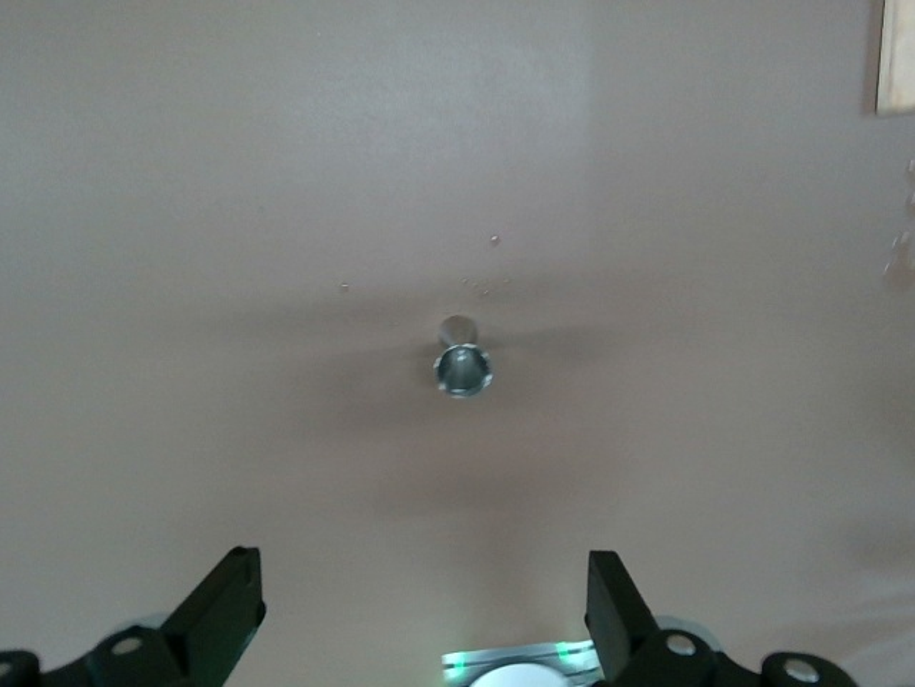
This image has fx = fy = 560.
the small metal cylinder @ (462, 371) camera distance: 47.4 cm
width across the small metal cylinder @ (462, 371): 4.8 cm
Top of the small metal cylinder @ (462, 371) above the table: 10.9 cm
